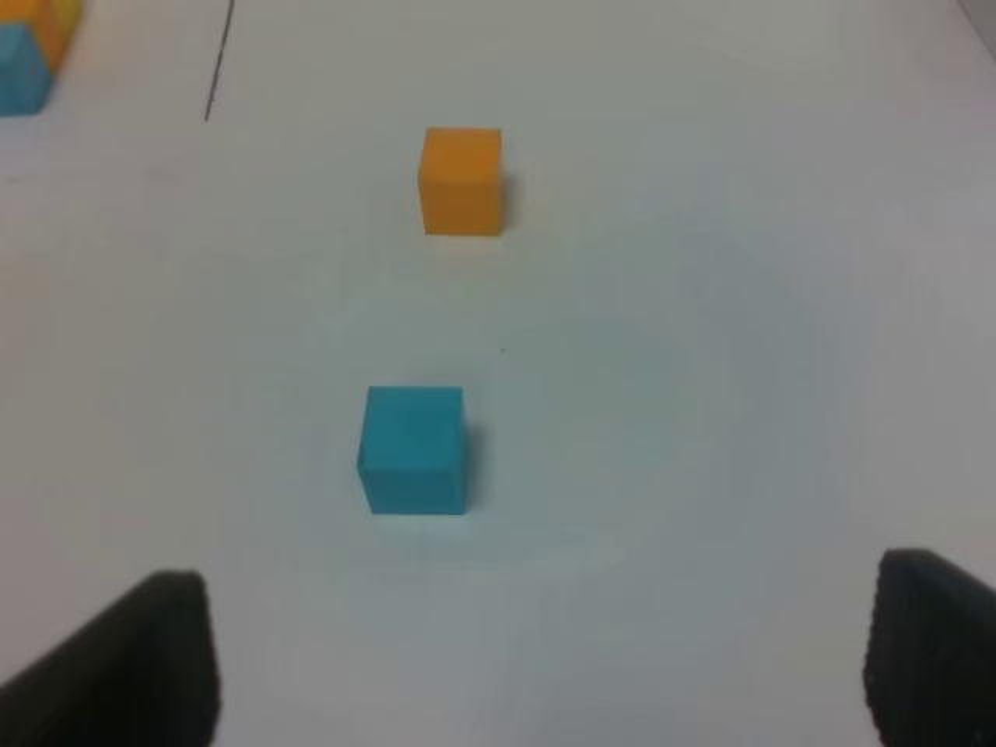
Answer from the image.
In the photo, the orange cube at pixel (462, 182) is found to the left of the gripper.
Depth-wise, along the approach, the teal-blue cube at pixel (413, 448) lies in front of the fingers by 236 mm.
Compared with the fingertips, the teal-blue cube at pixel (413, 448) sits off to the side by 30 mm to the left.
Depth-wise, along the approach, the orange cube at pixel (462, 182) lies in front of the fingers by 376 mm.
